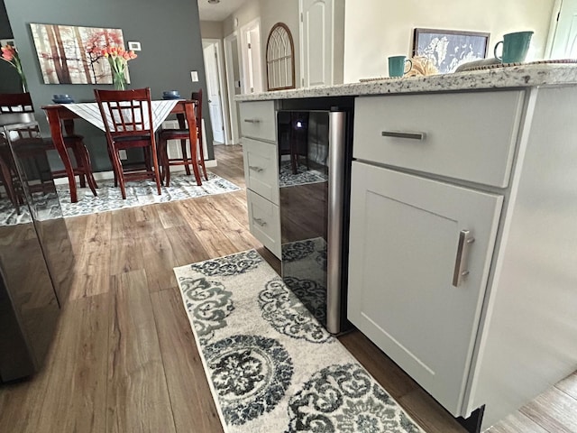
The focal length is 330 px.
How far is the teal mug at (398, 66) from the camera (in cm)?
111.8
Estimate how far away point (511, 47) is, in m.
0.688
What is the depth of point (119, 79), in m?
3.482
